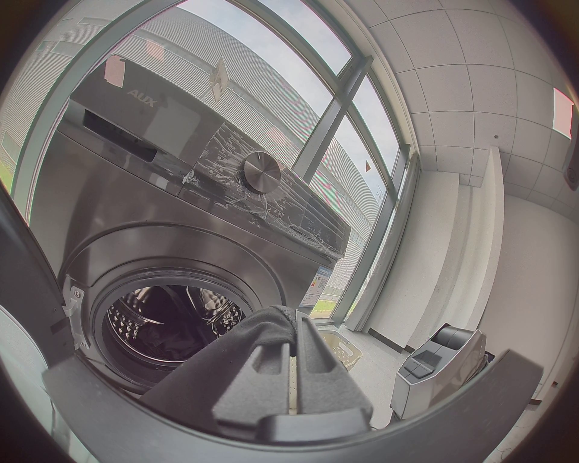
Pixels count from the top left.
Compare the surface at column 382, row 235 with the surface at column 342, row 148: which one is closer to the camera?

surface at column 342, row 148

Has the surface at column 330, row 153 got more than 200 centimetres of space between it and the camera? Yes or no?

No.

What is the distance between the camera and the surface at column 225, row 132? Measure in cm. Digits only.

17.7

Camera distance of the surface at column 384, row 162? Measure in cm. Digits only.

164.0

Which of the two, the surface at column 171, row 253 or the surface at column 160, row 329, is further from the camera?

surface at column 160, row 329

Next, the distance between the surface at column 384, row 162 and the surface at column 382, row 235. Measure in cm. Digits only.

93.6

